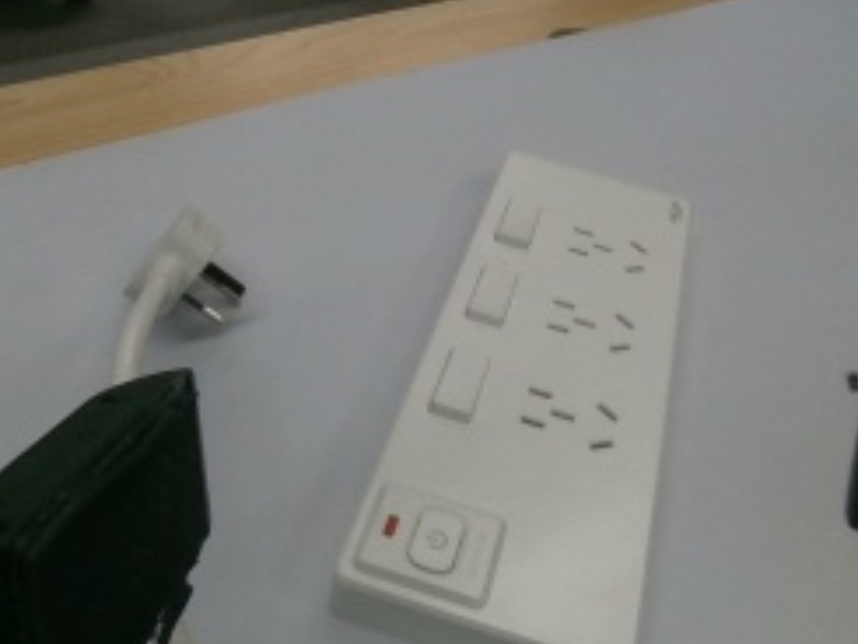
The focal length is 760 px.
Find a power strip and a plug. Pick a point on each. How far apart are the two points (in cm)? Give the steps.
Power strip: at (495, 551), depth ~ 21.7 cm
Plug: at (204, 285), depth ~ 27.9 cm
Difference in the image plane ~ 13.2 cm
Depth difference = 27.9 - 21.7 = 6.2 cm
Total distance = sqrt(difference in the image plane**2 + depth difference**2) = sqrt(13.2**2 + 6.2**2) = 14.6 cm
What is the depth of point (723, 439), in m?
0.287
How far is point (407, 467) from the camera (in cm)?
23.2
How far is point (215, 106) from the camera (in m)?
0.411
